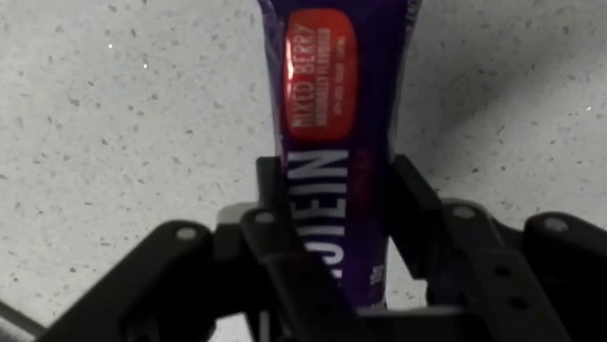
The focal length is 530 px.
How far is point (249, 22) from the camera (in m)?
0.20
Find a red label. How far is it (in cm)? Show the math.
Position in the image: (320, 67)
Opposite edges: (320, 9), (320, 140)
Span in pixels = 140 - 9 = 131 px
Physical span ≈ 3.5 cm
Distance from the camera = focal length × physical span / span in pixels = 530 × 3.5 / 131 = 14.2 cm
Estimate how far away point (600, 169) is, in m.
0.23
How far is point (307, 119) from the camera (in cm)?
14.2
